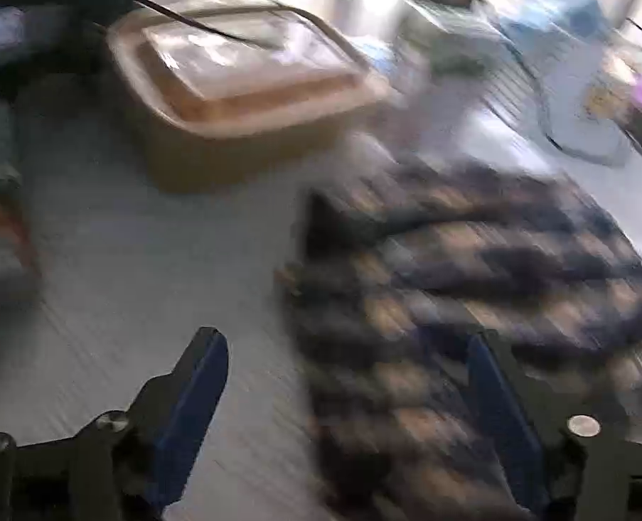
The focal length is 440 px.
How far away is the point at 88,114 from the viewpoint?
26.3 centimetres

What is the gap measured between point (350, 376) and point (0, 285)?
0.164 meters

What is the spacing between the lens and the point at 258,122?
0.710 feet

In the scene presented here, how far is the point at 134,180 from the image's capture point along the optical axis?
0.240 metres

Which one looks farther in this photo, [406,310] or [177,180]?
[177,180]

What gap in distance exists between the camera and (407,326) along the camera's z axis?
18.1 centimetres

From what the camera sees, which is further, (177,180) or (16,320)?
(177,180)

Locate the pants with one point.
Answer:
(518, 270)

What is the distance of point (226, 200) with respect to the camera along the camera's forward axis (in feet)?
0.822

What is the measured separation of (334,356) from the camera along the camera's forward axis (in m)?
0.191

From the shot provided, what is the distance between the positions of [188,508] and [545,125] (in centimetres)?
44.5

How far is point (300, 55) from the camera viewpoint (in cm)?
25.3

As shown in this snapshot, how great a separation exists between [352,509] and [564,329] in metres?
0.125

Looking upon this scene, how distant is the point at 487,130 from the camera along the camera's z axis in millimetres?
374

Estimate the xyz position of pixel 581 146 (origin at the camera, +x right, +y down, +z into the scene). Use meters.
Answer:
(0.279, -0.118, 0.399)

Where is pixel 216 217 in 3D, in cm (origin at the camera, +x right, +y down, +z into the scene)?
(-5.9, -2.4, 24.0)

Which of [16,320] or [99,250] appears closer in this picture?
[16,320]

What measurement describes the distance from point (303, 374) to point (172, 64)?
0.170 metres

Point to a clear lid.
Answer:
[237, 88]
